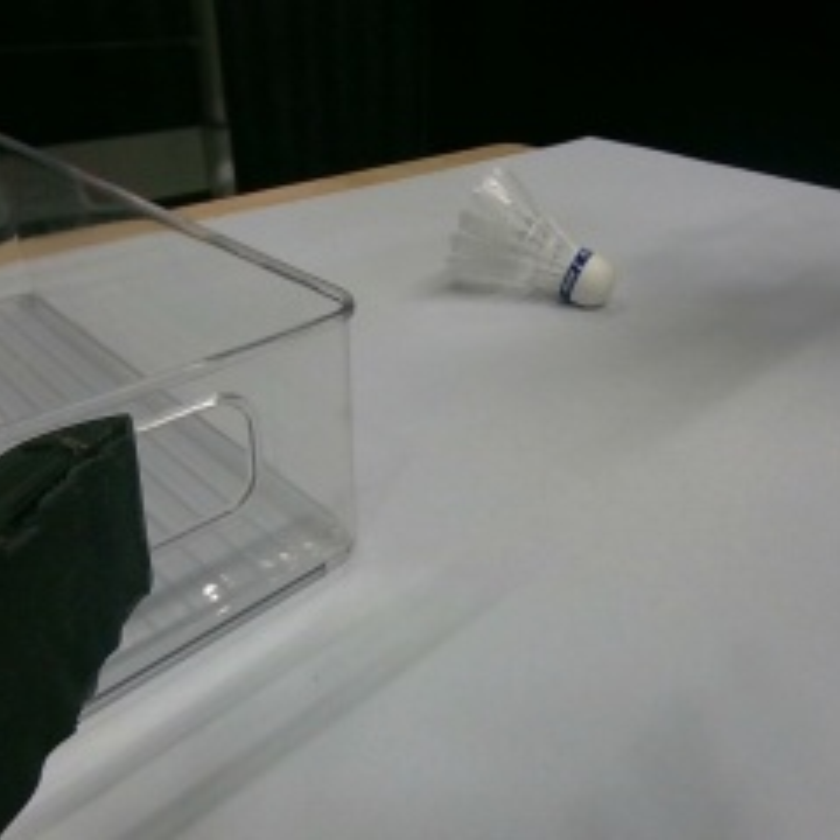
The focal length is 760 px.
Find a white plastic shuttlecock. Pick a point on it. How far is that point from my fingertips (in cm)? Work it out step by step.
Where the fingertips would meet: at (513, 471), depth ≈ 11.4 cm
White plastic shuttlecock: at (512, 253), depth ≈ 37.5 cm
Forward = object depth - fingertip depth = 37.5 - 11.4 = 26.1 cm
Right of the fingertips ≈ 2.2 cm
Down from the fingertips ≈ -9.0 cm
Total distance = √(forward² + right² + down²) = √(26.1² + 2.2² + (-9.0)²) = 27.7 cm
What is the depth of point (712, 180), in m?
0.607
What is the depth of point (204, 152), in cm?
175.3
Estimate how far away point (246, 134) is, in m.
1.759
